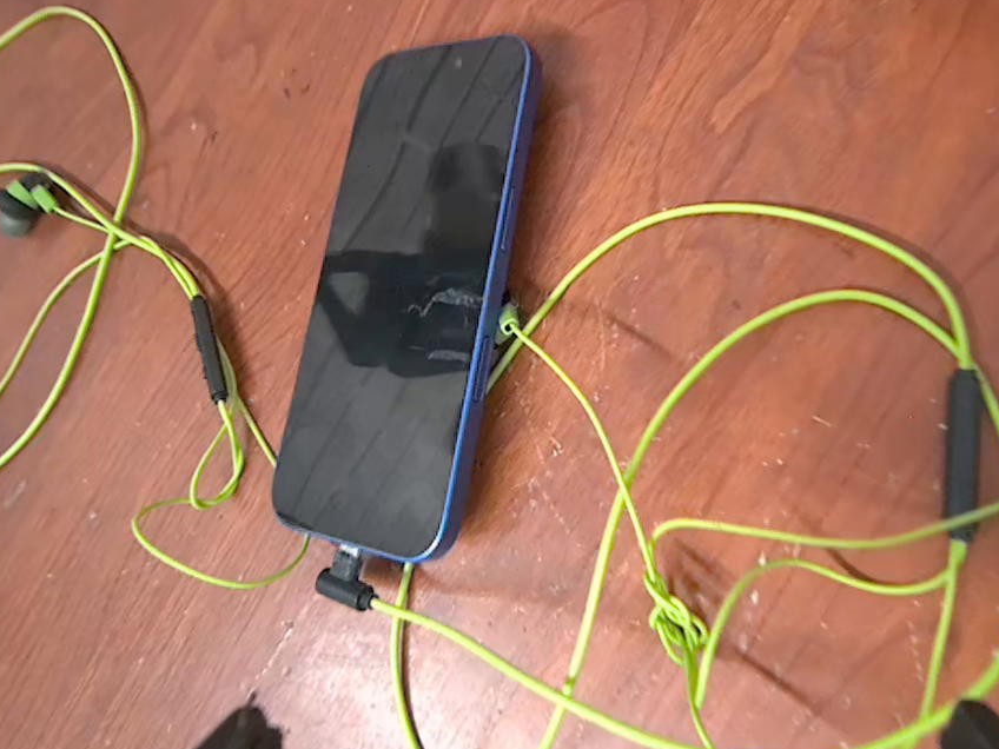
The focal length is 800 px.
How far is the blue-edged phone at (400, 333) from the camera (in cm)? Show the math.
Actual size ≈ 14.3 cm
Opposite edges: (357, 549), (459, 42)
Size in the image = sqrt((459 - 357)^2 + (549 - 42)^2) = 517 px
Depth = focal length * actual size / size in the image = 800 * 14.3 / 517 = 22.1 cm
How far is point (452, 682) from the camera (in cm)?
21.7
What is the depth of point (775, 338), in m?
0.21
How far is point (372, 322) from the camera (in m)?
0.23
